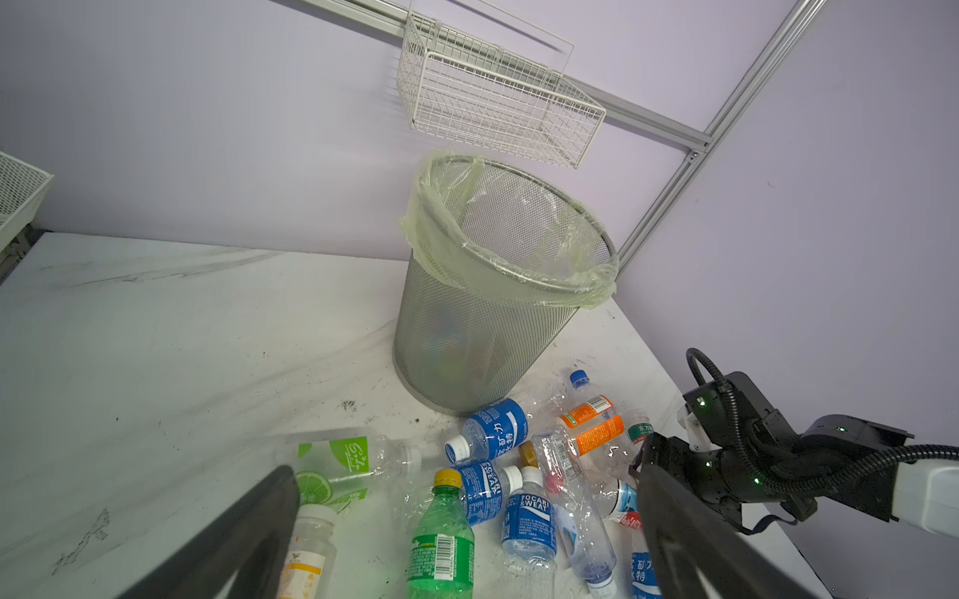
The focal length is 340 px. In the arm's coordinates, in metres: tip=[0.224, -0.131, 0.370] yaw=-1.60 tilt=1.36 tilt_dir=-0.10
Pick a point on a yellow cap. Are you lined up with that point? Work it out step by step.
Yellow cap: pixel (447, 477)
Going straight down, the gripper lands: below the image
Error right in the image ≈ 0.070 m
Error up in the image ≈ 0.123 m
Image right, in the arm's axes = (cos(yaw), sin(yaw)) = (cos(-1.60), sin(-1.60)) = (-0.029, -1.000)
Image up, in the arm's axes = (-sin(yaw), cos(yaw)) = (1.000, -0.029)
Move = error right * image right + error up * image up = 0.070 * (-0.029, -1.000) + 0.123 * (1.000, -0.029) = (0.121, -0.074) m
Goal = tip + move = (0.224, -0.131) + (0.121, -0.074) = (0.345, -0.205) m
Length of the move = sqrt(0.121^2 + (-0.074)^2) = 0.142 m
Lined up (within 0.02 m)? 0.142 >= 0.02, so no
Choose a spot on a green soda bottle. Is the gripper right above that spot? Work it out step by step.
Green soda bottle: pixel (441, 552)
Going straight down, the gripper lands: below the image
Error right in the image ≈ 0.063 m
Error up in the image ≈ 0.056 m
Image right, in the arm's axes = (cos(yaw), sin(yaw)) = (cos(-1.60), sin(-1.60)) = (-0.029, -1.000)
Image up, in the arm's axes = (-sin(yaw), cos(yaw)) = (1.000, -0.029)
Move = error right * image right + error up * image up = 0.063 * (-0.029, -1.000) + 0.056 * (1.000, -0.029) = (0.054, -0.065) m
Goal = tip + move = (0.224, -0.131) + (0.054, -0.065) = (0.278, -0.196) m
Length of the move = sqrt(0.054^2 + (-0.065)^2) = 0.085 m
Lined up (within 0.02 m)? 0.085 >= 0.02, so no
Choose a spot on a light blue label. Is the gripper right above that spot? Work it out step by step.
Light blue label: pixel (481, 481)
Going straight down, the gripper lands: below the image
Error right in the image ≈ 0.119 m
Error up in the image ≈ 0.137 m
Image right, in the arm's axes = (cos(yaw), sin(yaw)) = (cos(-1.60), sin(-1.60)) = (-0.029, -1.000)
Image up, in the arm's axes = (-sin(yaw), cos(yaw)) = (1.000, -0.029)
Move = error right * image right + error up * image up = 0.119 * (-0.029, -1.000) + 0.137 * (1.000, -0.029) = (0.134, -0.123) m
Goal = tip + move = (0.224, -0.131) + (0.134, -0.123) = (0.358, -0.254) m
Length of the move = sqrt(0.134^2 + (-0.123)^2) = 0.182 m
Lined up (within 0.02 m)? 0.182 >= 0.02, so no
